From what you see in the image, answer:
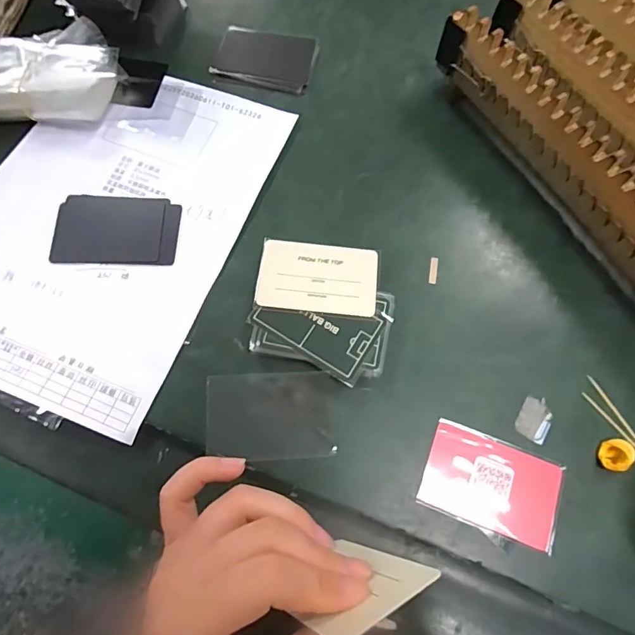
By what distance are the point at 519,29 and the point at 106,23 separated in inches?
13.91

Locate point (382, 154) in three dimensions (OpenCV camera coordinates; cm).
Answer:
(5.5, -13.7, 38.1)

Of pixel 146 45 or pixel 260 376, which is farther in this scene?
pixel 146 45

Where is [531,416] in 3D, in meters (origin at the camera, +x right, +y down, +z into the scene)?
(0.150, 0.069, 0.321)

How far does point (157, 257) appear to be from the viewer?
349 millimetres

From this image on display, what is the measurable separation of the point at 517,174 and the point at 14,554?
1172 mm

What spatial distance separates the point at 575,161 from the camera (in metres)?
0.322

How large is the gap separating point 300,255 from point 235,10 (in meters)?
0.281

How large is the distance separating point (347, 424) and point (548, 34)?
337mm

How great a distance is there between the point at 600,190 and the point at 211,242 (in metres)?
0.285

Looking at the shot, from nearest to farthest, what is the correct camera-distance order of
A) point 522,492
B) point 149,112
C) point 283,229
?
point 522,492, point 283,229, point 149,112

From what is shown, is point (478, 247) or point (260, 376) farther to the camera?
point (478, 247)

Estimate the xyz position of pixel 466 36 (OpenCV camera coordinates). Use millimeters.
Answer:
(115, -217, 345)

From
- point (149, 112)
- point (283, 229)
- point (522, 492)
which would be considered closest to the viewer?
point (522, 492)

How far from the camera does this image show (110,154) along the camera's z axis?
1.258 ft

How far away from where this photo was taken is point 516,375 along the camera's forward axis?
1.074 ft

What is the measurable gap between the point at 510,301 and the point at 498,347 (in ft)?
0.126

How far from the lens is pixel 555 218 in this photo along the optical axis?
366mm

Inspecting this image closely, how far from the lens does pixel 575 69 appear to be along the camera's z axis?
34.3 centimetres

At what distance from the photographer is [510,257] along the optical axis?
355 millimetres

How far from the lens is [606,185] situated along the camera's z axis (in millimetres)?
309

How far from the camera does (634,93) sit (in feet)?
1.043

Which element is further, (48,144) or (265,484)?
(48,144)
